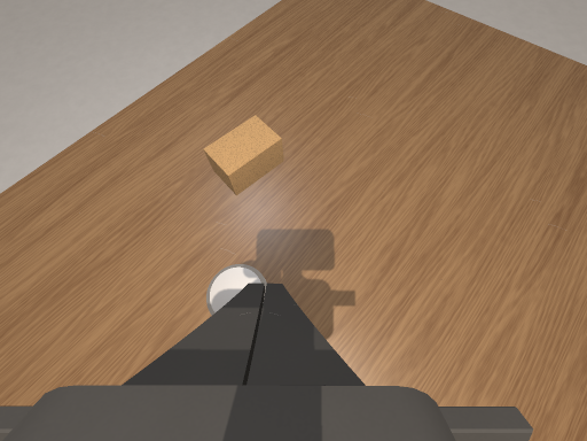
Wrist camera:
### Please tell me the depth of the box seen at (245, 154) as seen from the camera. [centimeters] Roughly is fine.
40 centimetres

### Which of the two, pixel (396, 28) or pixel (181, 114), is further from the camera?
Pixel (396, 28)

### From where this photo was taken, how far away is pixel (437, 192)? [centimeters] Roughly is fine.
43 centimetres

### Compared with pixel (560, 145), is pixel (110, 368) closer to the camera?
Yes

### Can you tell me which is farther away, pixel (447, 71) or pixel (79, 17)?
Pixel (79, 17)

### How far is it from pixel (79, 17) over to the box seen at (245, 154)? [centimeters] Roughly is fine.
253 centimetres

